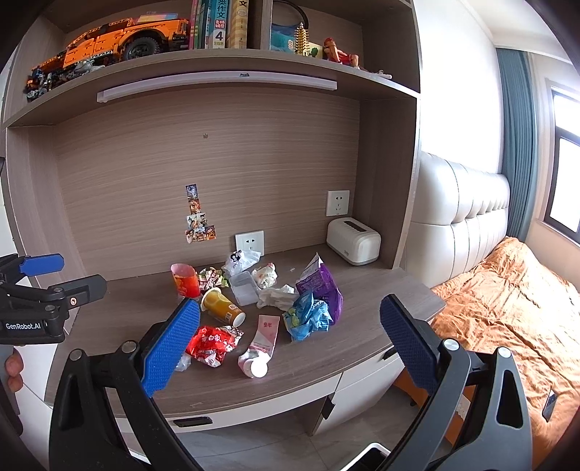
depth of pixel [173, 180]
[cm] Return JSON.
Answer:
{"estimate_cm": 50.0}
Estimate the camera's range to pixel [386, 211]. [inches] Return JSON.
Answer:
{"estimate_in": 24.2}
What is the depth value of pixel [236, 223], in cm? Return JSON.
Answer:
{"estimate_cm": 61.9}
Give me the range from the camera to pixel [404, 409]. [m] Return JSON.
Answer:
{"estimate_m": 0.781}
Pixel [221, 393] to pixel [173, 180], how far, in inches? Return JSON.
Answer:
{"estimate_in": 19.3}
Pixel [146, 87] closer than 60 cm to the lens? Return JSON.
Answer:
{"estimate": true}
